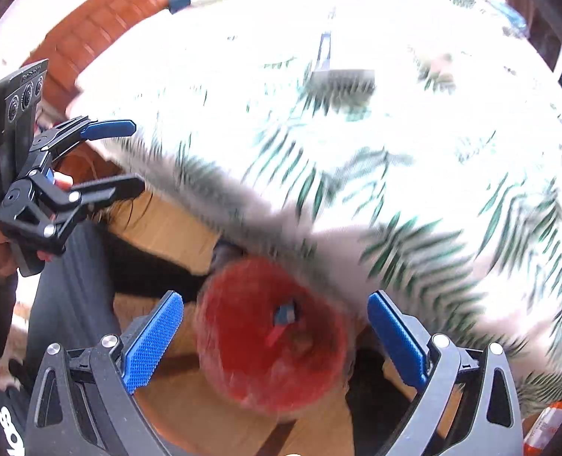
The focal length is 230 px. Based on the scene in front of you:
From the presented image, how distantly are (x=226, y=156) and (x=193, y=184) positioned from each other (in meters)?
0.062

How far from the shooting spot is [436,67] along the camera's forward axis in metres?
0.185

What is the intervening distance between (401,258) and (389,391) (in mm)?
371

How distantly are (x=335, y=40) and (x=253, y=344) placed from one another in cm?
65.6

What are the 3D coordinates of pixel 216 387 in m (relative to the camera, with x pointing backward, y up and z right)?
(-0.358, -0.313, -0.123)

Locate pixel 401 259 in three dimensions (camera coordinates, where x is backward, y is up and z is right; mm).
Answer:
(-137, -20, 80)

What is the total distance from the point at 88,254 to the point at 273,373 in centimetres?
45.8

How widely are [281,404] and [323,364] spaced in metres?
0.119

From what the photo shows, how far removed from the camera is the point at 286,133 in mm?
189

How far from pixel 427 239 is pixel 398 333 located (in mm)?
78

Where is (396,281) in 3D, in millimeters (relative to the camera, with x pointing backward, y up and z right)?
(-145, -37, 82)

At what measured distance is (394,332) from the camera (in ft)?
0.268

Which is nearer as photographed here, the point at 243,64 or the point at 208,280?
the point at 243,64

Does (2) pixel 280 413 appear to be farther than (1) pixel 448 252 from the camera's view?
Yes

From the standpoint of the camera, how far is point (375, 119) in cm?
17.2

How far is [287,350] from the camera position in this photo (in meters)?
0.515

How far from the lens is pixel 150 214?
966mm

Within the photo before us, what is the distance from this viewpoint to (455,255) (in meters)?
0.119

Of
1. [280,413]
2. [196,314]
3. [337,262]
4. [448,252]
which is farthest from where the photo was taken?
[196,314]

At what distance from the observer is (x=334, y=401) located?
53.1cm

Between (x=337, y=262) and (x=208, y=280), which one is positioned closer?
(x=337, y=262)

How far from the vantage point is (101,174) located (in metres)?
1.014

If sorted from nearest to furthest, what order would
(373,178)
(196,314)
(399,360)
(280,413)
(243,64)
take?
(399,360), (373,178), (243,64), (280,413), (196,314)
